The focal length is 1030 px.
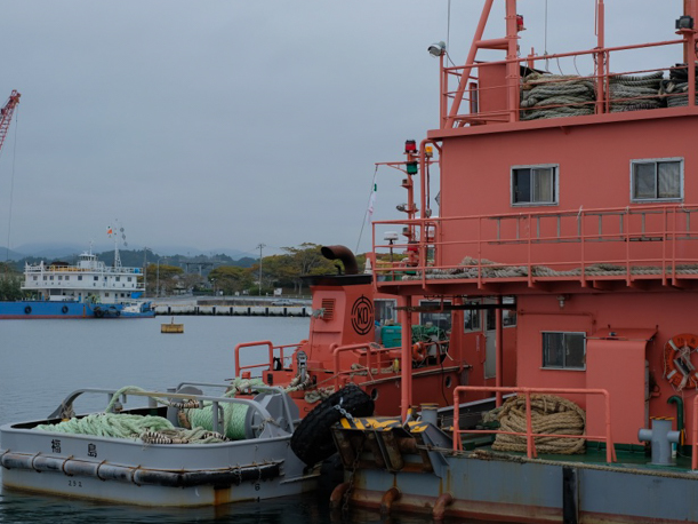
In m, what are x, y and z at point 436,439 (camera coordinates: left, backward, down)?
(-1.36, -15.94, 2.75)

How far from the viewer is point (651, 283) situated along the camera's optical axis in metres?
15.5

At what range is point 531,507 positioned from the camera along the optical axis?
48.9 feet

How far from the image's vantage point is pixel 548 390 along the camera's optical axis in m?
15.2

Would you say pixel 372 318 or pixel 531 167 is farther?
pixel 372 318

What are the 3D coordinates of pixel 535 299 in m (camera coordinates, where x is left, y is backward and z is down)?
(-3.08, -16.94, 0.62)

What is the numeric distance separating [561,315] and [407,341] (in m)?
2.66

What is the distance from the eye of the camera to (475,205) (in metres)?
17.7

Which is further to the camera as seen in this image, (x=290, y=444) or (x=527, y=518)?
(x=290, y=444)

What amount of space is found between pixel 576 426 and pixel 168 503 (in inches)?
264

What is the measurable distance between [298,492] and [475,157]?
6.60 metres

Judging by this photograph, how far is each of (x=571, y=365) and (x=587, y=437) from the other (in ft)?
7.45

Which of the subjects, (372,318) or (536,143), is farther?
(372,318)

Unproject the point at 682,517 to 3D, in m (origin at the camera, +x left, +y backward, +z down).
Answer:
(-4.50, -13.75, 3.45)

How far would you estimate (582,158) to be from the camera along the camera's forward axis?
1667 cm

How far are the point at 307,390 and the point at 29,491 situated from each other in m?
5.53

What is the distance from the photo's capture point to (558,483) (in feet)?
48.2

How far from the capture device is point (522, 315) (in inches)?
670

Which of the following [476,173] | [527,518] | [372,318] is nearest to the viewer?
[527,518]

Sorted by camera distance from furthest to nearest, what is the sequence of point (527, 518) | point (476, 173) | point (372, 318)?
point (372, 318) → point (476, 173) → point (527, 518)

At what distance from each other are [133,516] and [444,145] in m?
8.15

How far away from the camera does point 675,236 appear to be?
15.3m

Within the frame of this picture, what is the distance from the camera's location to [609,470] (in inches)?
560
